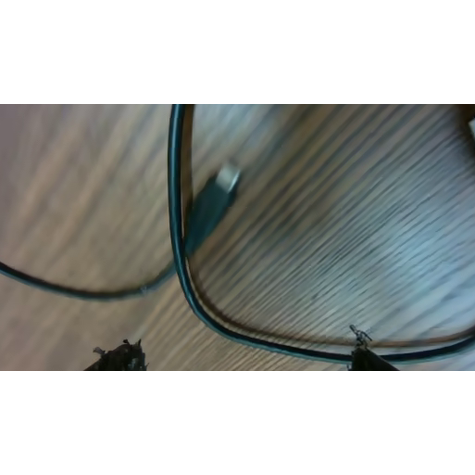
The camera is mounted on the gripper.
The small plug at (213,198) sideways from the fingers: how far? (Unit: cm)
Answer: Left: 1.4 centimetres
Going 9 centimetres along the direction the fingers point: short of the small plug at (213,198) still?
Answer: No
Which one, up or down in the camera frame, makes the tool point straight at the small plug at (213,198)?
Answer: Up
